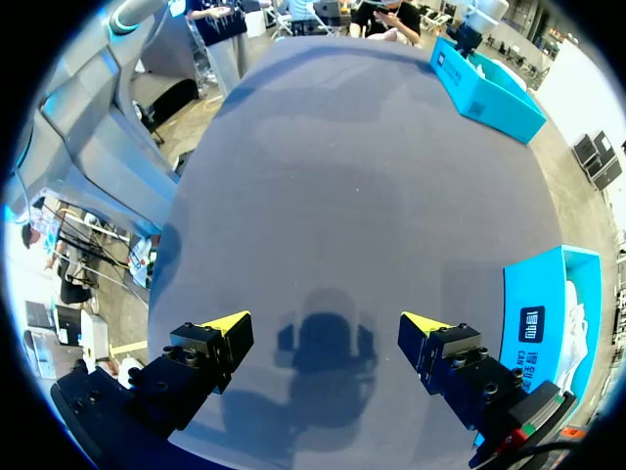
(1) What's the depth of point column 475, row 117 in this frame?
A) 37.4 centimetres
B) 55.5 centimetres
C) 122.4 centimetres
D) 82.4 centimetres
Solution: A)
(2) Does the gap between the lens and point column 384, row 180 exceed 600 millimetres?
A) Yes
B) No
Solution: B)
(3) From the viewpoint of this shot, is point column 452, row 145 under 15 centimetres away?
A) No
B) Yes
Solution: A)
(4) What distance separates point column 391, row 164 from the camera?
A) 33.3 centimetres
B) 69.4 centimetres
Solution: A)
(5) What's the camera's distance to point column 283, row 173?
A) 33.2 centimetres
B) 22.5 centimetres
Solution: A)
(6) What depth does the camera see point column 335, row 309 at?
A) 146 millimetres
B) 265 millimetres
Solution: B)
